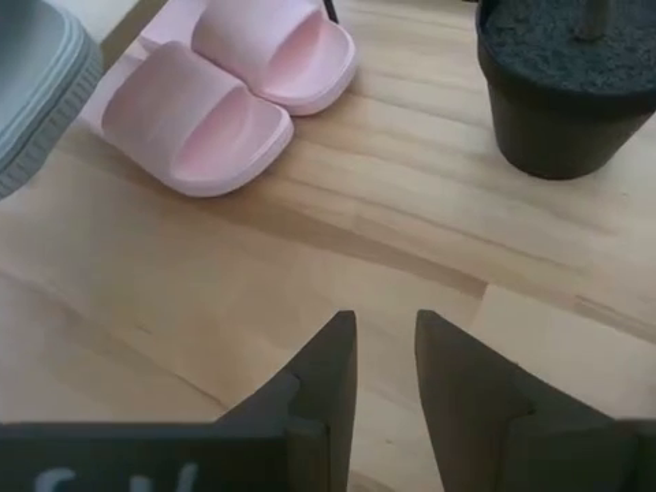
lateral/vertical alignment correction for the black pot at (563, 129)
right 10.7 cm; up 3.2 cm

Is 10 cm more than the distance from the fingertips to the grey slide at (7, 53)?
no

